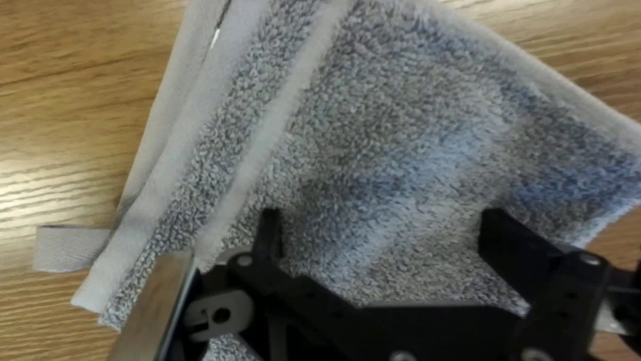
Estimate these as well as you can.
the small tag seen at (x=72, y=247) depth estimate: 17 centimeters
gripper opening for the small tag seen at (x=72, y=247): 2 centimeters
